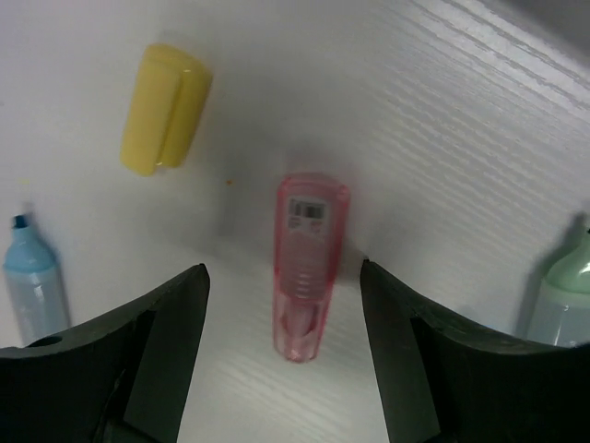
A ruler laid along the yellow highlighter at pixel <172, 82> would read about 0.048 metres.
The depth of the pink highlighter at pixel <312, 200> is 0.136 metres.
